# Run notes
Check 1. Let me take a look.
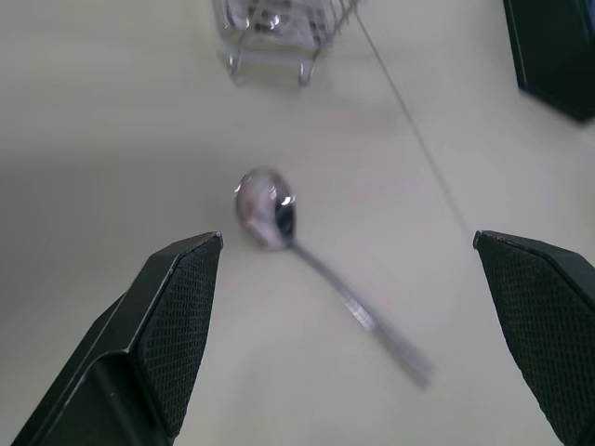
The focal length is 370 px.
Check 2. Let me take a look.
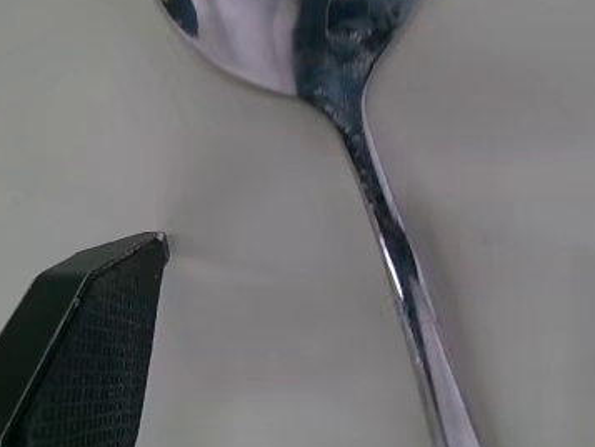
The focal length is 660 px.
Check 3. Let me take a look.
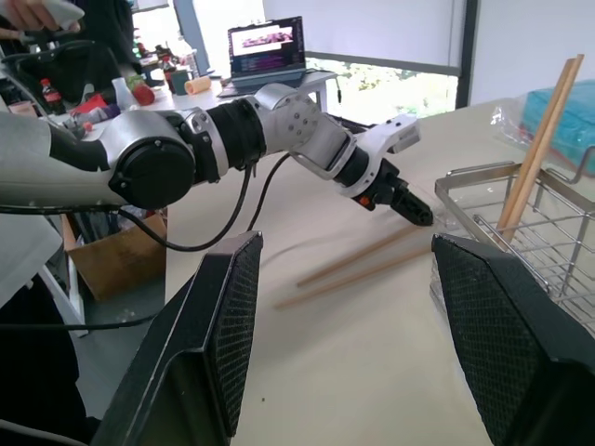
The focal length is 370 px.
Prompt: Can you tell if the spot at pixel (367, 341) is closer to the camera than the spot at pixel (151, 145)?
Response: Nope

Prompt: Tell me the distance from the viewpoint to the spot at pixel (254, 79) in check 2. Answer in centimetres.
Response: 10.6

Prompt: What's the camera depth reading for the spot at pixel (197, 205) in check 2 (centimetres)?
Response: 11.0

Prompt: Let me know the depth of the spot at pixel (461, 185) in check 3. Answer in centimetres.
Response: 30.6

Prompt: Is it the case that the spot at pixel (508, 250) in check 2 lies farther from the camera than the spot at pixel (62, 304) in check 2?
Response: Yep

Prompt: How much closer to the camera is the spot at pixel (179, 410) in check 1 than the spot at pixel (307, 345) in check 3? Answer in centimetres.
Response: 28.9

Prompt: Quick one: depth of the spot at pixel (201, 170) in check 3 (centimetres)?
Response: 32.1

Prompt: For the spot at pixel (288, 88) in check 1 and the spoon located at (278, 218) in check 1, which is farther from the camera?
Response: spot at pixel (288, 88) in check 1

